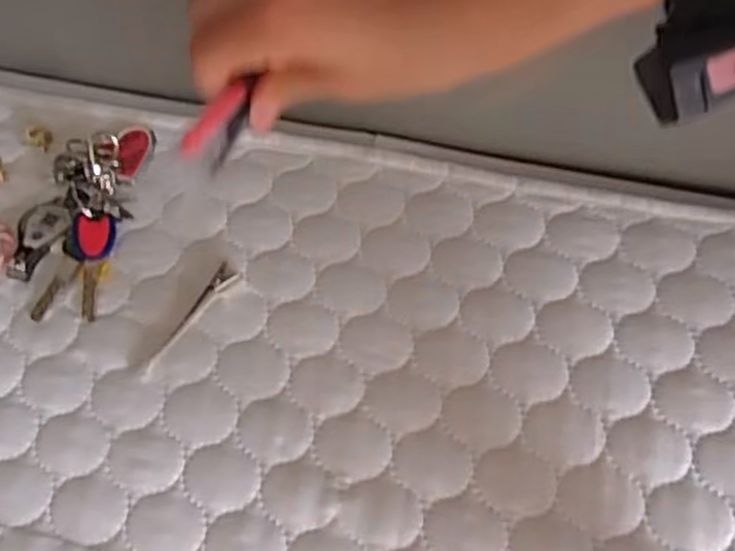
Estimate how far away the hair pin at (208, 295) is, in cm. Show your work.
Edge pixels: (239, 269), (140, 369)
Physical span ≈ 8.5 cm
Span in the image = sqrt((239 - 140)^2 + (369 - 269)^2) = 141 px
Focal length ≈ 790 px
Depth = focal length * physical span / span in the image = 790 * 8.5 / 141 = 47.6 cm
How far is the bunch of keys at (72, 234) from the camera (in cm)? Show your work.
Edge pixels: (107, 132), (37, 321)
Physical span ≈ 13.0 cm
Span in the image = sqrt((107 - 37)^2 + (321 - 132)^2) = 202 px
Depth = focal length * physical span / span in the image = 790 * 13.0 / 202 = 50.8 cm
